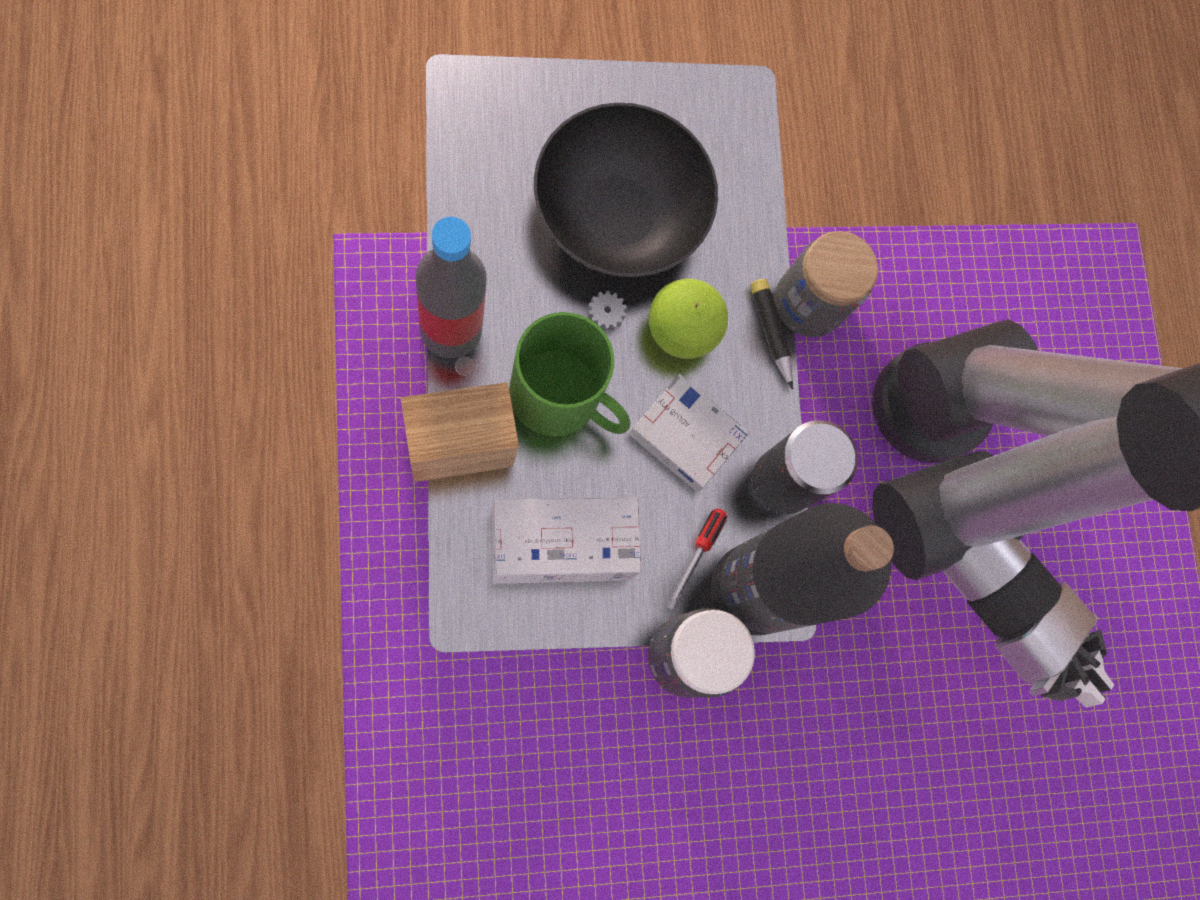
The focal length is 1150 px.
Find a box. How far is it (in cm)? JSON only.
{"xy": [688, 433], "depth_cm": 109.0}
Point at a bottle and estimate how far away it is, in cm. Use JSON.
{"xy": [805, 571], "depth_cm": 84.1}
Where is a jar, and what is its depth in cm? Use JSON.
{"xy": [826, 284], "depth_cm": 105.4}
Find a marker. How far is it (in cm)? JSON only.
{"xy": [772, 327], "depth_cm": 113.3}
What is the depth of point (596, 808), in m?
1.033
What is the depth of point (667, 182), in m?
1.157
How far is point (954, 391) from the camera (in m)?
1.008
